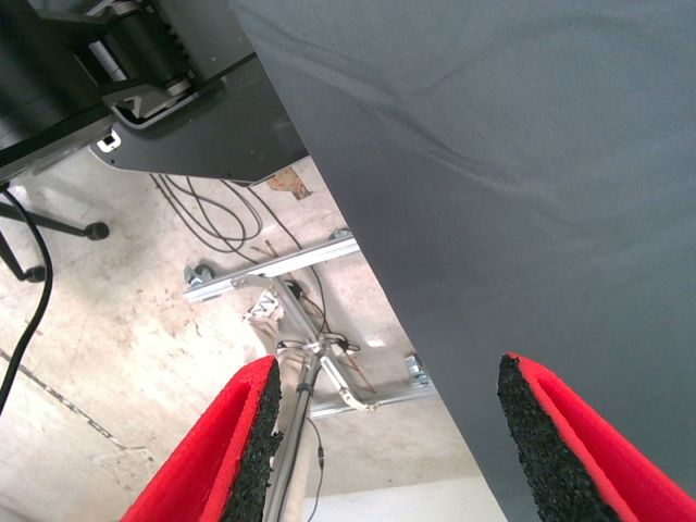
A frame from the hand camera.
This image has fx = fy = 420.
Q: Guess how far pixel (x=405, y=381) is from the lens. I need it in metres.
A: About 1.761 metres
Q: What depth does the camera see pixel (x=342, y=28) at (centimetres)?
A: About 22.2 centimetres
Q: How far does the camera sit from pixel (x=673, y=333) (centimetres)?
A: About 30.4 centimetres
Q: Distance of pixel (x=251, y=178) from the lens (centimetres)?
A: About 93.8 centimetres
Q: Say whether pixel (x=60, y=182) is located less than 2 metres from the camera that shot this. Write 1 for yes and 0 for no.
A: 1
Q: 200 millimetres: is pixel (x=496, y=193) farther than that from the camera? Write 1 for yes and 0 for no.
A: 1
